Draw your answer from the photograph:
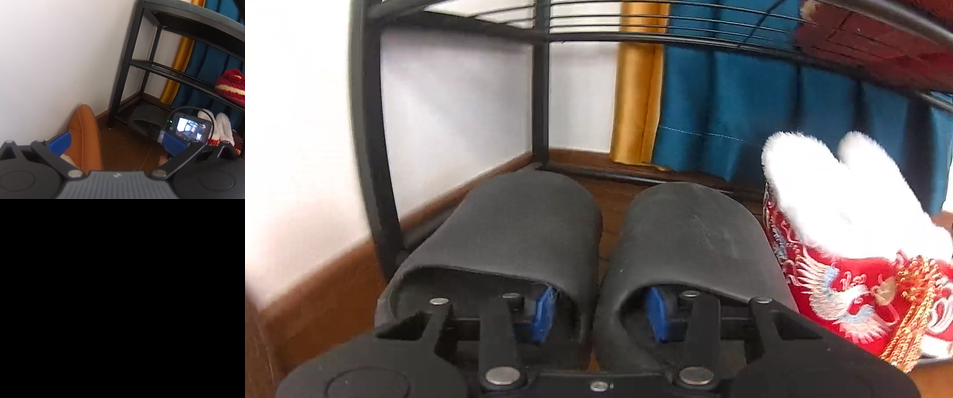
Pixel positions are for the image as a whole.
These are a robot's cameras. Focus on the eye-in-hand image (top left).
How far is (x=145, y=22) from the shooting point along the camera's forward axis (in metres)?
0.518

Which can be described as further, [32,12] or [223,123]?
[223,123]

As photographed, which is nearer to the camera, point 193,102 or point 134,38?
point 134,38

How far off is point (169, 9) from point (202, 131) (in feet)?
1.102

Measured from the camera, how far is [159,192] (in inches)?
1.87

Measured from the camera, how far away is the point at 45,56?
20.9cm

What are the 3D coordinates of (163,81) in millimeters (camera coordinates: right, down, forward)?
(225, -101, 755)

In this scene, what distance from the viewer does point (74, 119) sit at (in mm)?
294

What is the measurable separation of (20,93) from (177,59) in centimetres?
68.9

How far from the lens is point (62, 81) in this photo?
0.268 m

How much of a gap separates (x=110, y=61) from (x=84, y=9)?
18.7cm

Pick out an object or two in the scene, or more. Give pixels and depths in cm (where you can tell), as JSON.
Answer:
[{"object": "orange-brown shoe", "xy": [87, 136], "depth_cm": 25.5}, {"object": "black slipper", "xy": [146, 119]}]

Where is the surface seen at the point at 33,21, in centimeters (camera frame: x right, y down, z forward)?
(-13.0, -11.7, 15.8)

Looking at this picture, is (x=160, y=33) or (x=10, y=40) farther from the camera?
(x=160, y=33)

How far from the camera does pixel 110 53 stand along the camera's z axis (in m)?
0.387

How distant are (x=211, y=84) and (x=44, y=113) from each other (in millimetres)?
687

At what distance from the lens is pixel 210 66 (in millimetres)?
593

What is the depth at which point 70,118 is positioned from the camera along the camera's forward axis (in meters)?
0.329
